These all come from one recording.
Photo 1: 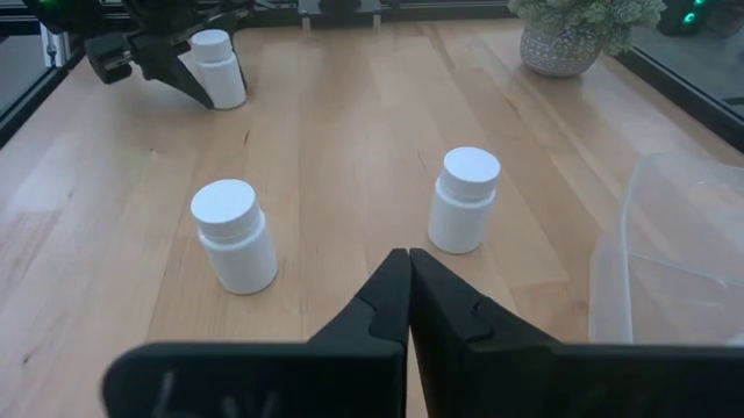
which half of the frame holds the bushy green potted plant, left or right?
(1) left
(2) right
(2)

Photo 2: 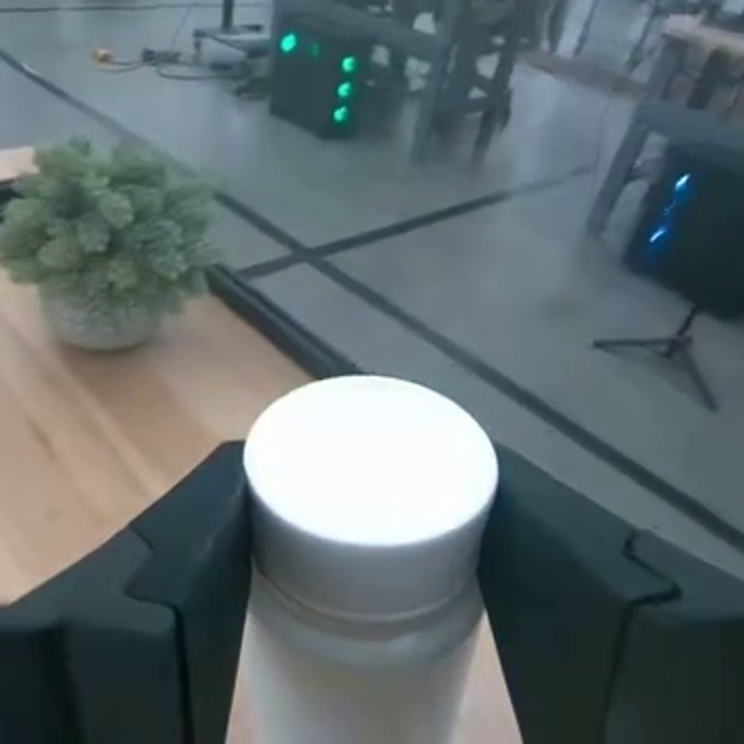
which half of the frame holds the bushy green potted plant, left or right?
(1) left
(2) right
(1)

